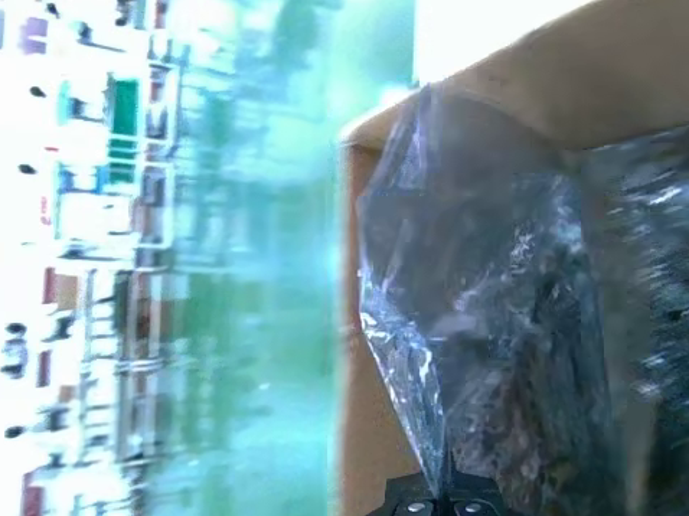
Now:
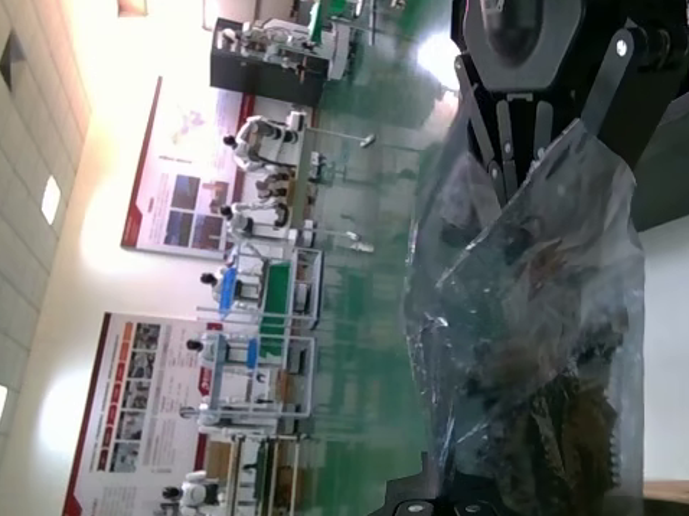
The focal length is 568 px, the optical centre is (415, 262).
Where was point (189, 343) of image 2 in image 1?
[20, 168]
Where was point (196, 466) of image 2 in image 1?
[45, 299]
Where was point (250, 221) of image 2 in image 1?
[85, 26]
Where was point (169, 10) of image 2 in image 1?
out of view
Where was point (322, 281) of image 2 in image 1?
[179, 103]
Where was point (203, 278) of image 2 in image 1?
[31, 91]
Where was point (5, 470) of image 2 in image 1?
out of view
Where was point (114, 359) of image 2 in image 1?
out of view
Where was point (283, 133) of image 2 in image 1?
out of view
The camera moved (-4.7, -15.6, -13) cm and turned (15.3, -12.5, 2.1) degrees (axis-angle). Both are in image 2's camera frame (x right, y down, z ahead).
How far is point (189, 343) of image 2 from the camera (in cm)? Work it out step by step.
Match in image 1: (20, 168)
Lens distortion: small
Corrected for the turn = (20, 168) rotated by (-15.3, 12.5, -2.1) degrees = (183, 334)
Disparity in y = 334 − 343 = -9 px, too small to triangulate
Depth by eye ≈ 691.1 cm
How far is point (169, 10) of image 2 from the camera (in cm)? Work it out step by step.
Match in image 1: out of view, so can't triangulate
Depth by eye ≈ 844.4 cm
